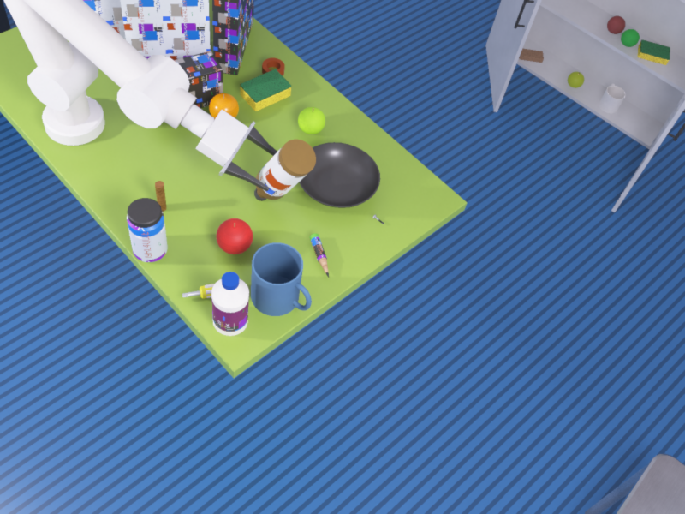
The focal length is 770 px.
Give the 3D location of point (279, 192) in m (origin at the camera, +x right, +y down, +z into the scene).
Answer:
(-0.122, -0.125, 1.484)

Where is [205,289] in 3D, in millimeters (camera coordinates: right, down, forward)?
(-255, 60, 1429)

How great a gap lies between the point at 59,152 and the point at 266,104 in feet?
1.499

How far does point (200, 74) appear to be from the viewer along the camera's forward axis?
64.48 inches

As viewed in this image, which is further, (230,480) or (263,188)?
(230,480)

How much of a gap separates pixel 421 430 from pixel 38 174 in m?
1.549

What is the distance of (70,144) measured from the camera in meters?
1.605

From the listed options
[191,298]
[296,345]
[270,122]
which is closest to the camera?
[191,298]

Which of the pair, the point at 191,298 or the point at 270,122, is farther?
the point at 270,122

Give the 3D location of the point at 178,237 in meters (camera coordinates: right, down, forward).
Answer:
(-0.323, -0.038, 1.515)

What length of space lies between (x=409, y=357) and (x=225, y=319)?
1148 mm

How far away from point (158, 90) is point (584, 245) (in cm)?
183.1

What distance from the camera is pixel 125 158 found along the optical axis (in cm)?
161.0

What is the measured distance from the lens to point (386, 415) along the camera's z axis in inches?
90.19

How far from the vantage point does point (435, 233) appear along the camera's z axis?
2.697 meters

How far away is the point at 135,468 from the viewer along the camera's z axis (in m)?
2.117

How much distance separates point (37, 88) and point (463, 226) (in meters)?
1.612

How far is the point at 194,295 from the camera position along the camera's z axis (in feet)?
4.694

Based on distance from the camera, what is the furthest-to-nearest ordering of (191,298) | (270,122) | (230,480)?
(230,480)
(270,122)
(191,298)

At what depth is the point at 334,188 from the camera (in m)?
1.627

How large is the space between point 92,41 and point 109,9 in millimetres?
365

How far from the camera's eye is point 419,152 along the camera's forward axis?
290.6 cm
